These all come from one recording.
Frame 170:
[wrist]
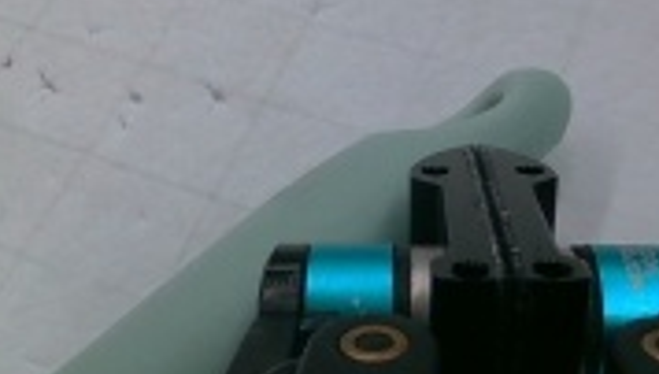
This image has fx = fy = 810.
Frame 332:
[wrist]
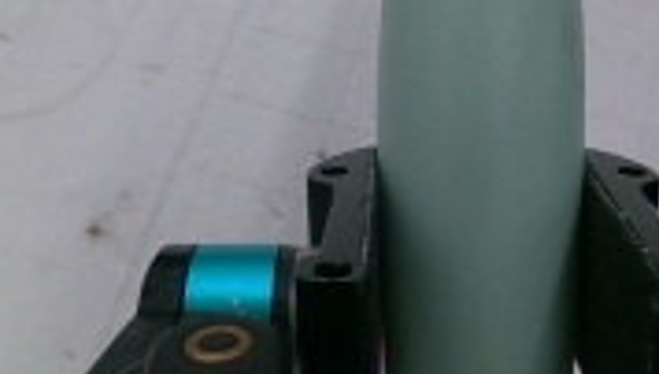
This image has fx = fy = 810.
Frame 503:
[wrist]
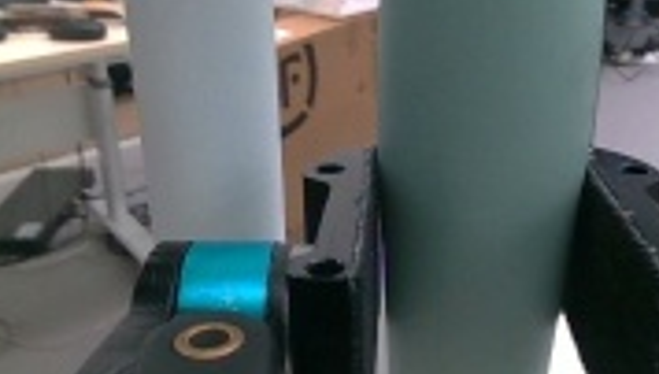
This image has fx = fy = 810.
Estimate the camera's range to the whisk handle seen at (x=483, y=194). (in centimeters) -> 8.9 centimeters
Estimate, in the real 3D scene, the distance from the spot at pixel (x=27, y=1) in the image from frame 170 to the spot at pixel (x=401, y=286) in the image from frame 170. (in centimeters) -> 11.0 centimeters
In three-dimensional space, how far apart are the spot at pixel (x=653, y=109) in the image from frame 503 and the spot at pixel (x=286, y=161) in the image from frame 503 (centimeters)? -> 158.4 centimeters
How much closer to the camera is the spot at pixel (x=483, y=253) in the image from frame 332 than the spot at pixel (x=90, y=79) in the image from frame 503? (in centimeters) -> 182.7 centimeters
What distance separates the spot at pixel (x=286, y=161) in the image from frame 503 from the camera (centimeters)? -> 196.8 centimeters
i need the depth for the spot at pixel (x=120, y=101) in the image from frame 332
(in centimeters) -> 19.6 centimeters
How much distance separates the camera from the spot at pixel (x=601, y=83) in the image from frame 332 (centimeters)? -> 19.0 centimeters
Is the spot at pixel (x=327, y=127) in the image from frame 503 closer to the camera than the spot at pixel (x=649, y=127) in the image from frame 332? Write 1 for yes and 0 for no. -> 0
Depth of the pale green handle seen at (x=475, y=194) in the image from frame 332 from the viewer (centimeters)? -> 7.9 centimeters
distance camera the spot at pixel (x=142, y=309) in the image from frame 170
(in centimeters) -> 10.3 centimeters
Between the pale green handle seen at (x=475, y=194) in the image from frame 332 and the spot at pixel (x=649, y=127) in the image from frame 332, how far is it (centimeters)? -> 12.3 centimeters
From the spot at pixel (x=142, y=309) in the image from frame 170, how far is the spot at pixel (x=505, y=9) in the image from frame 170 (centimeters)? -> 8.9 centimeters
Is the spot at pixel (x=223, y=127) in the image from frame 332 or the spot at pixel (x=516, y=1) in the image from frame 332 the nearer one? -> the spot at pixel (x=516, y=1) in the image from frame 332
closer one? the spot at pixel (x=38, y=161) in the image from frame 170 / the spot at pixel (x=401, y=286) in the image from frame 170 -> the spot at pixel (x=401, y=286) in the image from frame 170
